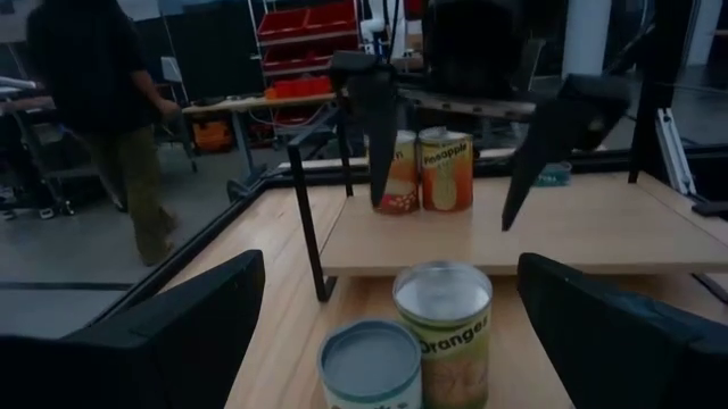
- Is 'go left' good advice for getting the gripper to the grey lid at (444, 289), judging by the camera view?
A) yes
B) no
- B) no
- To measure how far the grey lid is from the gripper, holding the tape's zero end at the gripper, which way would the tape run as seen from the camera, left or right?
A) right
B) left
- A) right
